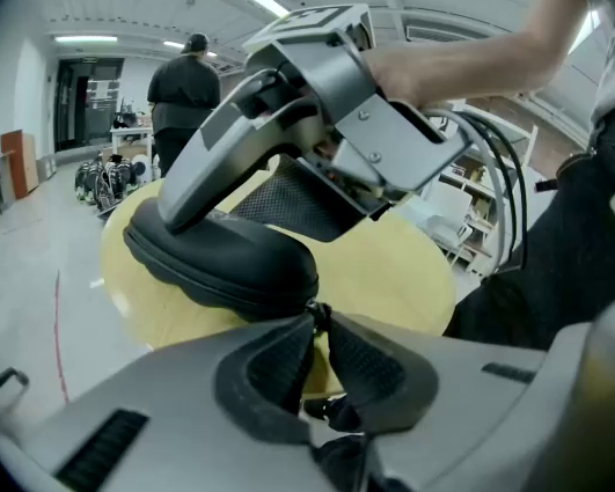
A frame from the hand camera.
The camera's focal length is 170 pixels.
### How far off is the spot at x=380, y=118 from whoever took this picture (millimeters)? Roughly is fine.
84 mm

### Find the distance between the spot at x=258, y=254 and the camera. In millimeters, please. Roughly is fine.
113 mm

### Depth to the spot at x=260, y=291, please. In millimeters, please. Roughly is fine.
115 mm

